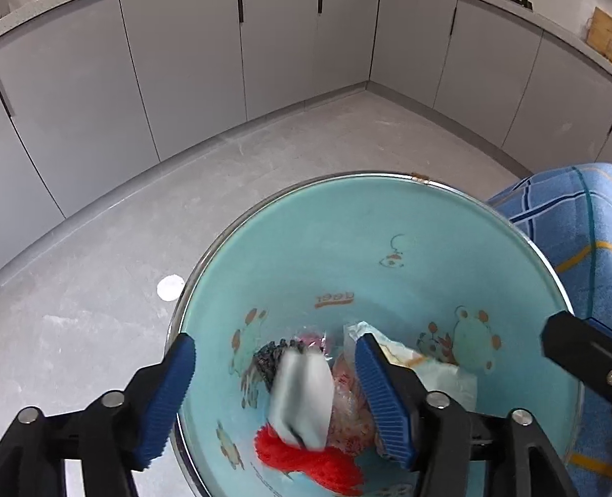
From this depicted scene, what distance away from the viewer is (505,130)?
1167mm

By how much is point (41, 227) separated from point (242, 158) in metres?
0.782

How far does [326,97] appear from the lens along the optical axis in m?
1.434

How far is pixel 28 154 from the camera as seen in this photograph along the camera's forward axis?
1.918 feet

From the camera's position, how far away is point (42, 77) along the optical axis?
0.494m

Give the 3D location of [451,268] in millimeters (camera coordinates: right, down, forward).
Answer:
(110, 14, 216)

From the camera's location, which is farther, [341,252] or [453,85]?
[453,85]

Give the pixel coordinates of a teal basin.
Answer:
(380,242)

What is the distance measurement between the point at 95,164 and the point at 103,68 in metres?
0.313

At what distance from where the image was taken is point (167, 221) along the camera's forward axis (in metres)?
0.941

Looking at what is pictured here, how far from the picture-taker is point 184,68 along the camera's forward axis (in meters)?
0.820

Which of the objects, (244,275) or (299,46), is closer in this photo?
(244,275)

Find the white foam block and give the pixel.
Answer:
(302, 402)

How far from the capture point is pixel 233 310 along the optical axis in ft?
0.574

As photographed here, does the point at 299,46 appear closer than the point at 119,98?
No

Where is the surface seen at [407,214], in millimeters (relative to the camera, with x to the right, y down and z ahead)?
(70, -24, 205)

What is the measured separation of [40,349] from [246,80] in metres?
1.148

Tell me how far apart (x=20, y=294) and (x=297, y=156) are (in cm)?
115.2

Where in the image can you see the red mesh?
(314,465)

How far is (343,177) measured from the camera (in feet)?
0.588
